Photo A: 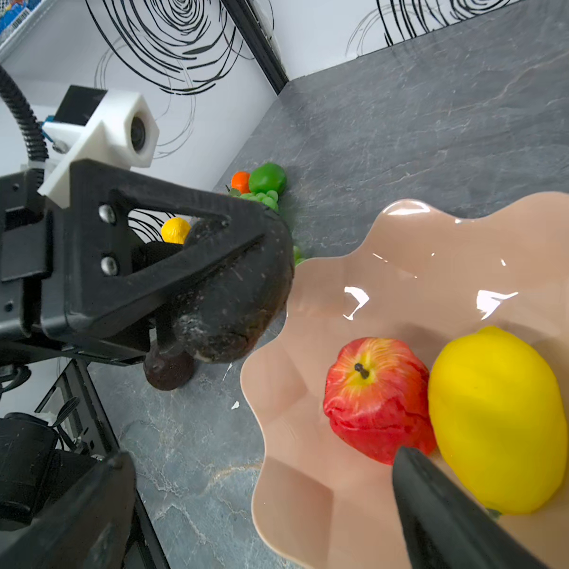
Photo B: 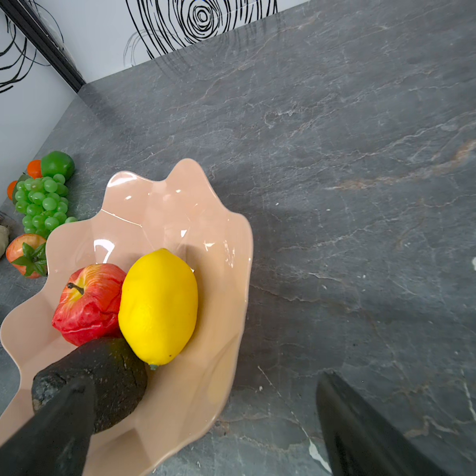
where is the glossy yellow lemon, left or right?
left
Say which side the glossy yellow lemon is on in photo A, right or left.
right
